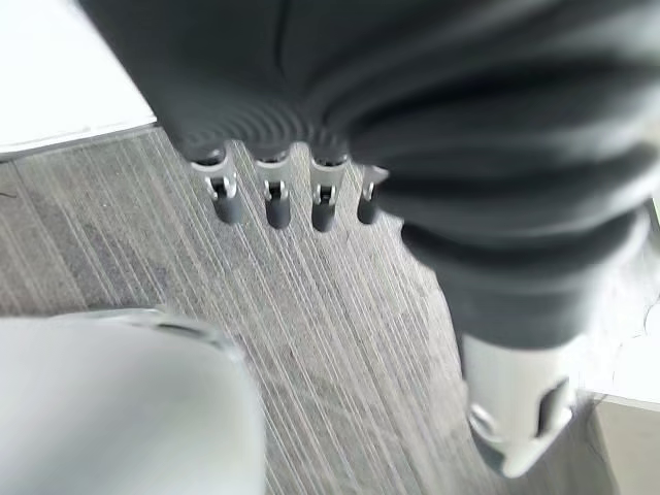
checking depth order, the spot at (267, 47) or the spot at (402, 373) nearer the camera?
The spot at (267, 47), by the look of it.
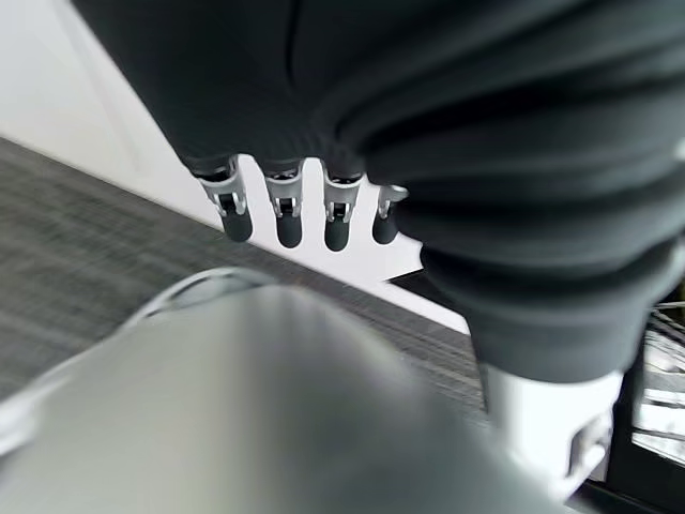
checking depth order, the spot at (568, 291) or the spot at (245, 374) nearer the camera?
The spot at (568, 291), by the look of it.
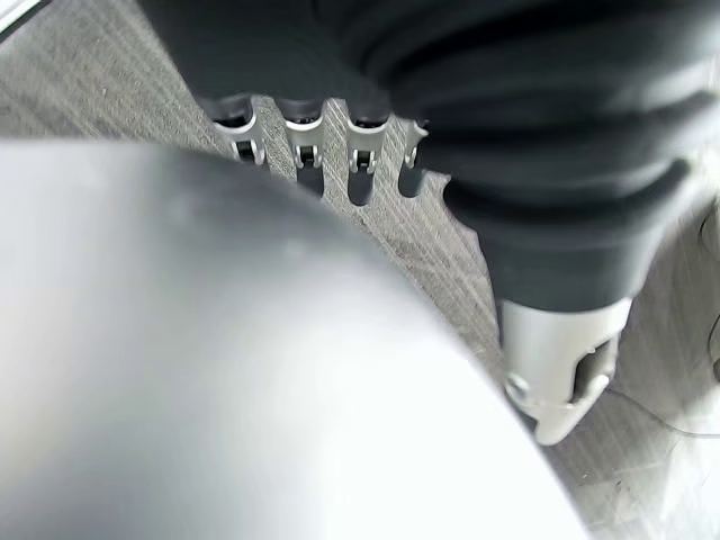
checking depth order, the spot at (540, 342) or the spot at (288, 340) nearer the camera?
The spot at (288, 340), by the look of it.
